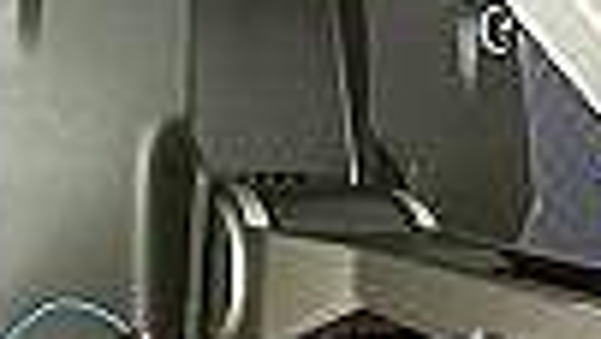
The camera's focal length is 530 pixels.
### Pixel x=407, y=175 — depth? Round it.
about 20 inches

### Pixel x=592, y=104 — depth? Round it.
about 49 inches

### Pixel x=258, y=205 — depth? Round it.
about 15 inches

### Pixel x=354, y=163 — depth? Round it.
about 22 inches

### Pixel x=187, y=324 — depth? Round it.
about 15 inches

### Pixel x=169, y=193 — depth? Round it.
about 16 inches

